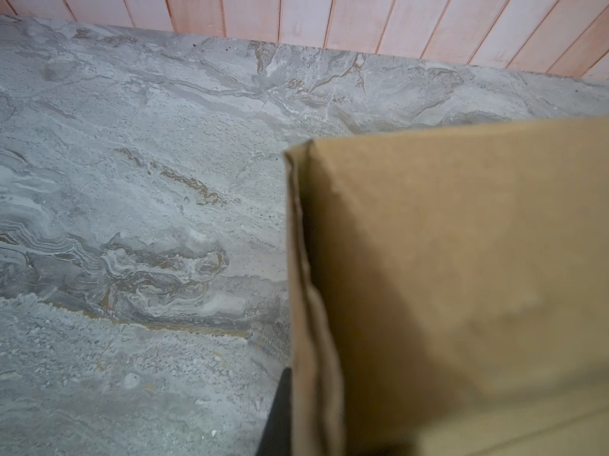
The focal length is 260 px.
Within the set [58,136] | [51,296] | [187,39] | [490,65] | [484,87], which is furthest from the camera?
[490,65]

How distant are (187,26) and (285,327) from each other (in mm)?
375

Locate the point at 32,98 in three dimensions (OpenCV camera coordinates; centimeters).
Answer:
(-28.7, -12.8, 26.7)

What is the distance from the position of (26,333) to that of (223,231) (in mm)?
160

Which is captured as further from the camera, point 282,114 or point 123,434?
point 282,114

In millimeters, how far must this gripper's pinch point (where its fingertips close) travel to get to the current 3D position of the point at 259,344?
123

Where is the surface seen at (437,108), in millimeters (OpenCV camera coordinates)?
(175, -147, 347)

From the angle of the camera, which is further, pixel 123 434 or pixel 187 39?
pixel 187 39

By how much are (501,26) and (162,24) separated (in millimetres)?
453

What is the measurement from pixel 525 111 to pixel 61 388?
0.583 metres

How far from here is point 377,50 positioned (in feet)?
1.247

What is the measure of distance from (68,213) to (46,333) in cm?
9.6

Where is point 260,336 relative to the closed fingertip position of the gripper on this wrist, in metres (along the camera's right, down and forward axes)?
(-0.034, 0.030, 0.115)

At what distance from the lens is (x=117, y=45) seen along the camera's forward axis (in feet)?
1.027

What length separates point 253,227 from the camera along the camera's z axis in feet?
0.802

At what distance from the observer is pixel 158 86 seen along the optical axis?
0.971 feet

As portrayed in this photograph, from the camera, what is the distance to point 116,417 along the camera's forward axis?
174mm

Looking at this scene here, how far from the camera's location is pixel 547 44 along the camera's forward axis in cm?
38.7

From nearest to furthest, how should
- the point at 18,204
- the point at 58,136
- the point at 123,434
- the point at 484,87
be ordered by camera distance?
the point at 123,434 → the point at 18,204 → the point at 58,136 → the point at 484,87

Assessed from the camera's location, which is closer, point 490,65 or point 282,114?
point 282,114

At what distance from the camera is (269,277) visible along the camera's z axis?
22.8 centimetres

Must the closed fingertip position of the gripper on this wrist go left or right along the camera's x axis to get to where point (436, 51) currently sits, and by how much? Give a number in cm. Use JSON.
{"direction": "right", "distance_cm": 19.5}

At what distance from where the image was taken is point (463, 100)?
36.2cm

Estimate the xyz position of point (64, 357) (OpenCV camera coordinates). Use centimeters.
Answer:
(-17.8, 9.0, 18.4)

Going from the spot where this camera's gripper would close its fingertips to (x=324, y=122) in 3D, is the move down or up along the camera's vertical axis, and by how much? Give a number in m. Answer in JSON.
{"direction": "up", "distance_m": 0.171}

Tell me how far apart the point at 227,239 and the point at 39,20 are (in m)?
0.360

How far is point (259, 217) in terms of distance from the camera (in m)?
0.250
